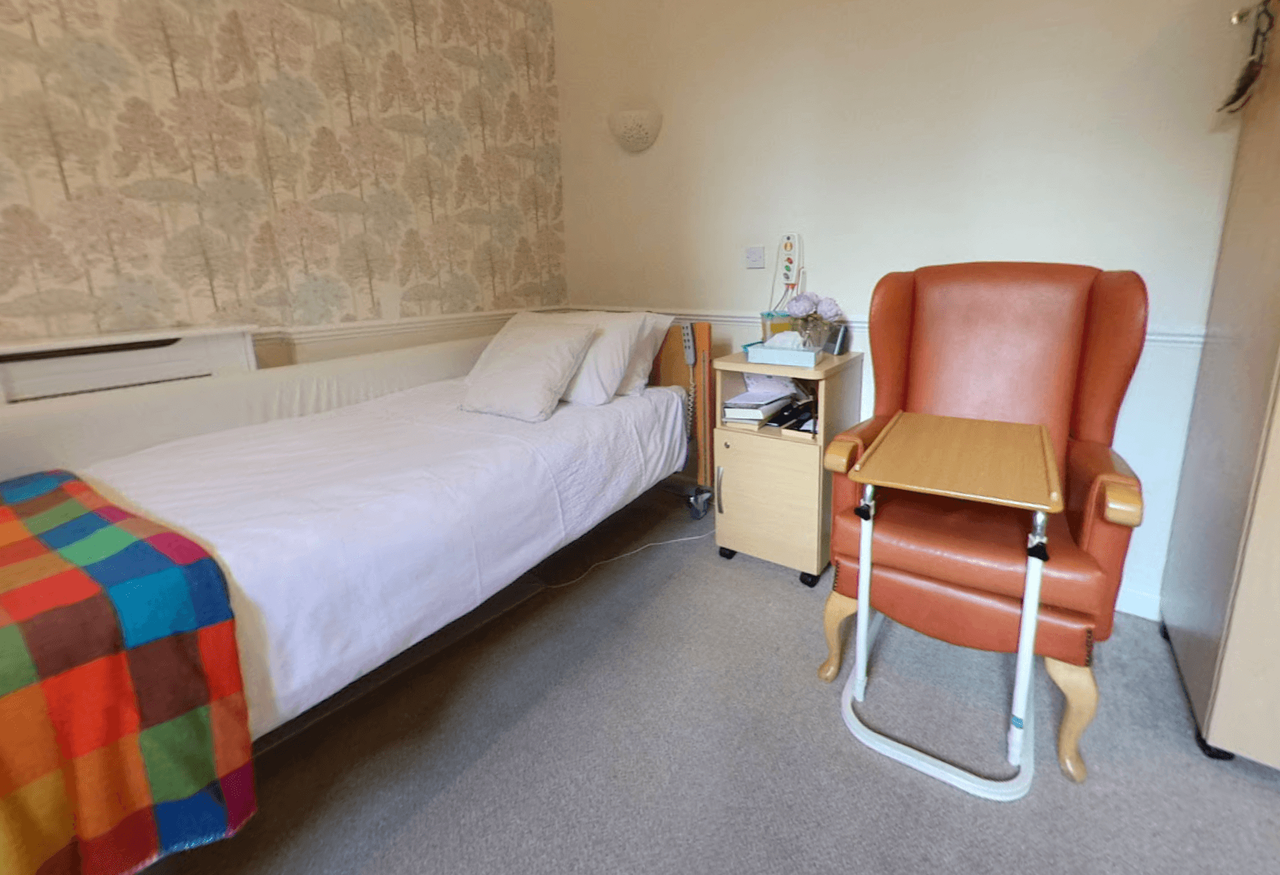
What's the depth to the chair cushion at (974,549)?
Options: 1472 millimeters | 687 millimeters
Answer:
1472 millimeters
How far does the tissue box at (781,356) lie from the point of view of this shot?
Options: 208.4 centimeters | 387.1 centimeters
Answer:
208.4 centimeters
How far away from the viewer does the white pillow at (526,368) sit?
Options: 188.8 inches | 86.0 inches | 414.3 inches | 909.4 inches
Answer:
86.0 inches
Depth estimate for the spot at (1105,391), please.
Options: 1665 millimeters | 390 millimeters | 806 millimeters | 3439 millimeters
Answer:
1665 millimeters
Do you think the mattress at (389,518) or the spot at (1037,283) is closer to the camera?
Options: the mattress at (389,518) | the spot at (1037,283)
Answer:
the mattress at (389,518)
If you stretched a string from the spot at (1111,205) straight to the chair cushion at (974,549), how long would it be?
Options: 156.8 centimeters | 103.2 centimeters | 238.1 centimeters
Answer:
103.2 centimeters
